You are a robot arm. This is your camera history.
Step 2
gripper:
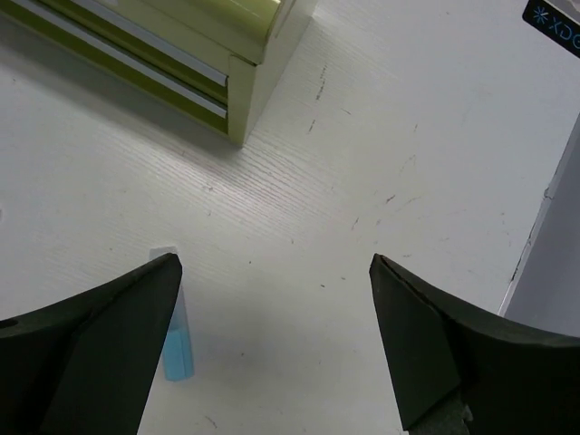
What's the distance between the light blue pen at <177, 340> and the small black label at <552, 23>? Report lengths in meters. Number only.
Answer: 0.524
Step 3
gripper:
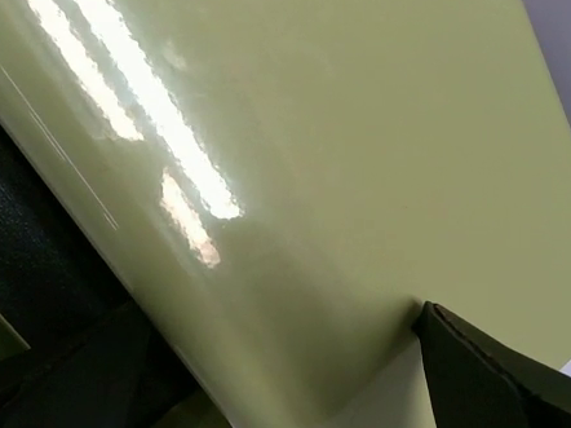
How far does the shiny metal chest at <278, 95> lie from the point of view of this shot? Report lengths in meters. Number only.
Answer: 0.130
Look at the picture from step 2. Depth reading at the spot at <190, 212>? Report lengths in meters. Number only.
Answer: 0.324
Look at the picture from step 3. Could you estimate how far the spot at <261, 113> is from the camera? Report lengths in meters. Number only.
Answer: 0.129
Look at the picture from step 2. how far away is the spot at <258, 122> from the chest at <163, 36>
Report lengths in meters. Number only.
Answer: 0.161
